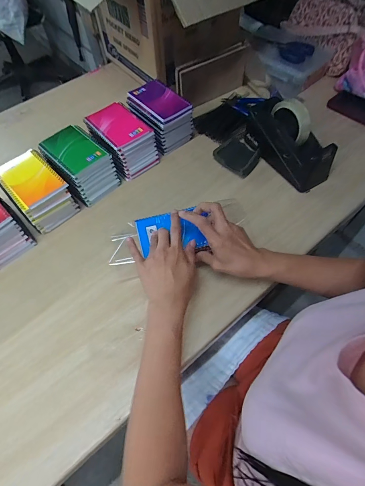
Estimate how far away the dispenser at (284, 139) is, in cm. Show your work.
Endpoints: (259, 103), (323, 182)
True size ~ 21.4 cm
Size in pixels = sqrt((323 - 259)**2 + (182 - 103)**2) = 102 px
Focal length ~ 280 px
Distance = focal length * true size / size in pixels = 280 * 21.4 / 102 = 58.7 cm
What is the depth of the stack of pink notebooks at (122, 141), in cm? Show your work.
Endpoints: (104, 108), (147, 170)
True size ~ 17.0 cm
Size in pixels = sqrt((147 - 104)**2 + (170 - 108)**2) = 75 px
Distance = focal length * true size / size in pixels = 280 * 17.0 / 75 = 63.5 cm
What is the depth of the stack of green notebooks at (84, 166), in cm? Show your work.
Endpoints: (57, 131), (107, 194)
True size ~ 17.0 cm
Size in pixels = sqrt((107 - 57)**2 + (194 - 131)**2) = 80 px
Distance = focal length * true size / size in pixels = 280 * 17.0 / 80 = 59.5 cm
